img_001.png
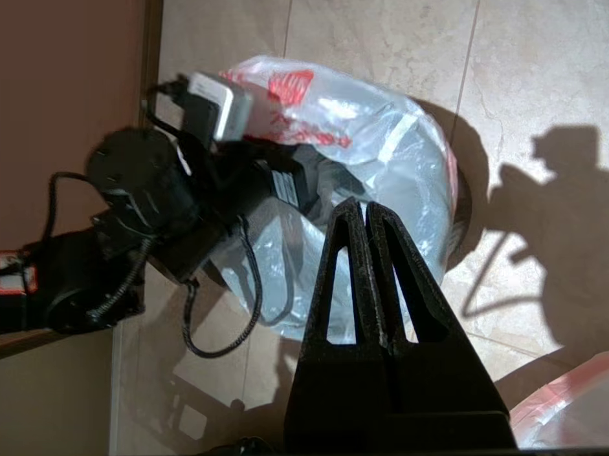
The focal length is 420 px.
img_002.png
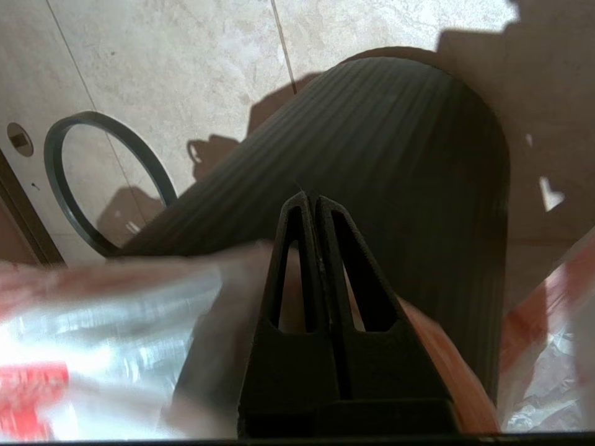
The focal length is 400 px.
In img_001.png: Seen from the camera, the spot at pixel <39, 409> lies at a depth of 901 millimetres.
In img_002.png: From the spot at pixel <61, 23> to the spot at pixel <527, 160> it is 547 millimetres.
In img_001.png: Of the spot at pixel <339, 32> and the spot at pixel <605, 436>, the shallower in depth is the spot at pixel <605, 436>.
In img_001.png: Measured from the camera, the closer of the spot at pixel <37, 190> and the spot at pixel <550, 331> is the spot at pixel <550, 331>.
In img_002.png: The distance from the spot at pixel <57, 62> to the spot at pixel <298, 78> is 366 millimetres.
